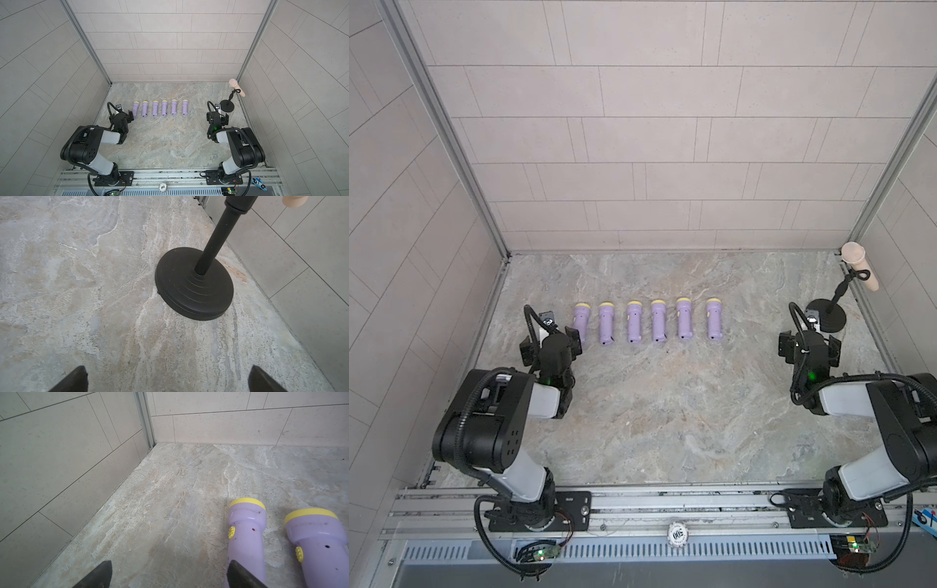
Q1. Does the round black stand at pixel (194, 284) lie on the left-hand or right-hand side of the gripper?
A1. right

Q2. 12 inches forward along the gripper axis — would that still leave it short of the round black stand at pixel (194, 284)?
A2. No

